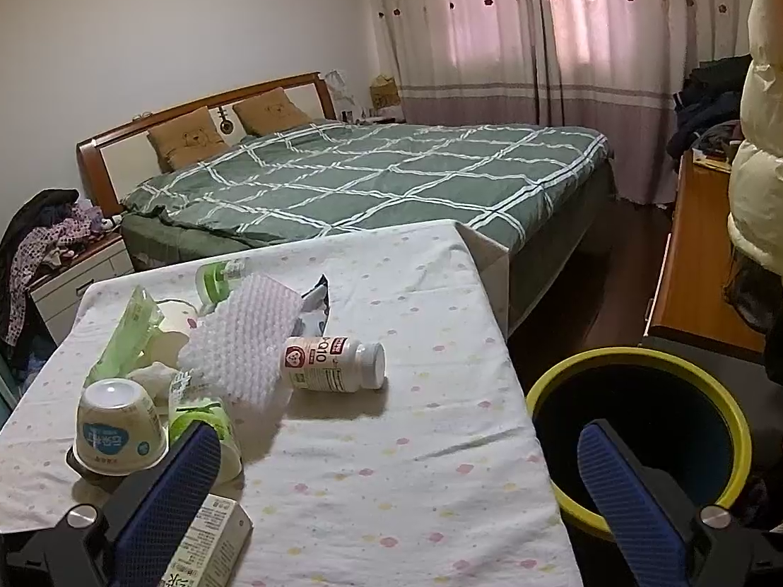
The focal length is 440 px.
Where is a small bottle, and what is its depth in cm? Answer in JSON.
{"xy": [335, 364], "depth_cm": 34.6}
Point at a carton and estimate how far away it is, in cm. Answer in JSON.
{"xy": [193, 583], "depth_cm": 19.5}
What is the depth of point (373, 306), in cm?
48.3
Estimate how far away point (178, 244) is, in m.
1.527
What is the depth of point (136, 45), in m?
1.917
